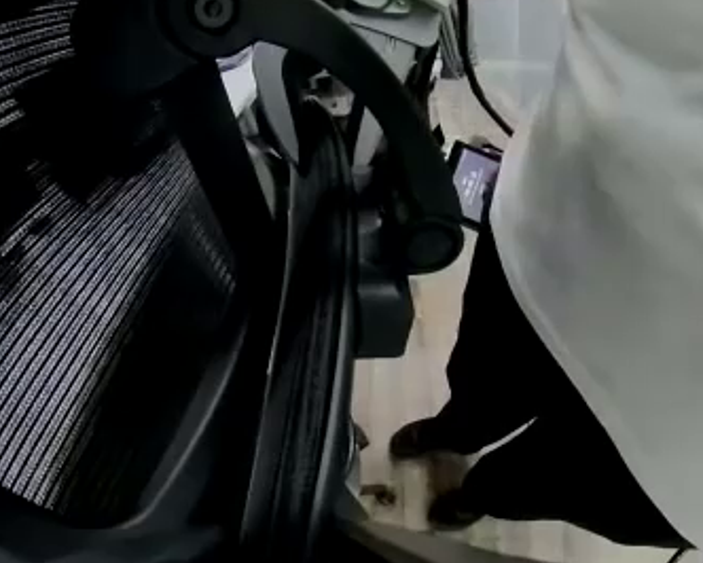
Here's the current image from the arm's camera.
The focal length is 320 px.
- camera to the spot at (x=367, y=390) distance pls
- 121.3cm
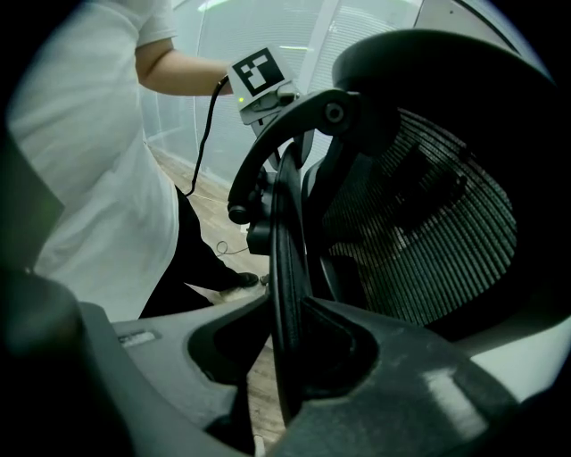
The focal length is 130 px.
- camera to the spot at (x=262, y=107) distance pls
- 15.8cm
